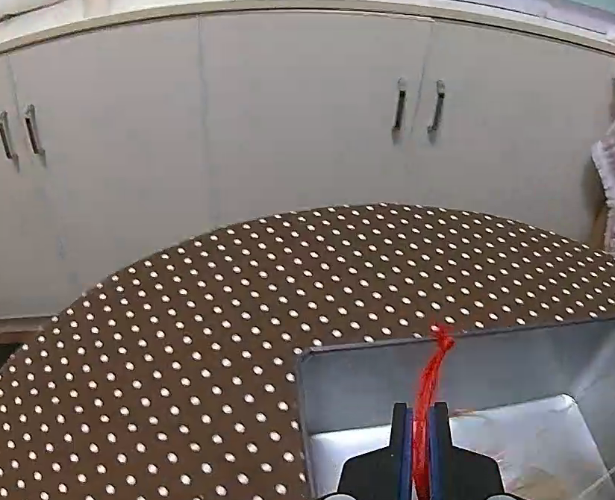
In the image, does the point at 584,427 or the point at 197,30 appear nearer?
the point at 584,427

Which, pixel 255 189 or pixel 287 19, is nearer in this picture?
pixel 287 19

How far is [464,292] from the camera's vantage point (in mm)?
262

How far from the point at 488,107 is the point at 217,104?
18.74 inches

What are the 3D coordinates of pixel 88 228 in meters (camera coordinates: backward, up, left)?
(-0.896, 0.055, 0.464)

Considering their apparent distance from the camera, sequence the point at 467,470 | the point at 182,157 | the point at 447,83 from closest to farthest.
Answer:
the point at 467,470
the point at 447,83
the point at 182,157

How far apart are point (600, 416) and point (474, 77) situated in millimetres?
696

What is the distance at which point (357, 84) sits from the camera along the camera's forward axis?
0.746 meters

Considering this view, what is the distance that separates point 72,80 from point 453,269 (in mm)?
733

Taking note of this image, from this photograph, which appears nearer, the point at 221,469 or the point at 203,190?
the point at 221,469

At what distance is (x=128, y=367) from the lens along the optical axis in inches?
8.87

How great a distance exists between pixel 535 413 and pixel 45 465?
0.788ft

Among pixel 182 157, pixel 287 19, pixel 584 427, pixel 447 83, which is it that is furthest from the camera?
pixel 182 157

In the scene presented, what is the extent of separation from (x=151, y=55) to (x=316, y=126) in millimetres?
315

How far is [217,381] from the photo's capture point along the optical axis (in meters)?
0.218

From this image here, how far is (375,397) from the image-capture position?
173 millimetres

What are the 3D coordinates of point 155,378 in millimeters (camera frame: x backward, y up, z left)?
(-220, -61, 79)

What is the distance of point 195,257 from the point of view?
0.934ft

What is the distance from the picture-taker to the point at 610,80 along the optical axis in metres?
0.714

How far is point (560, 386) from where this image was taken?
0.608 feet

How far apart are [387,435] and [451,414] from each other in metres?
0.032

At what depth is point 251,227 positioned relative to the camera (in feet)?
1.005

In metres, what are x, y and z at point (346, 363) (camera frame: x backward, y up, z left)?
(-0.154, -0.038, -0.013)
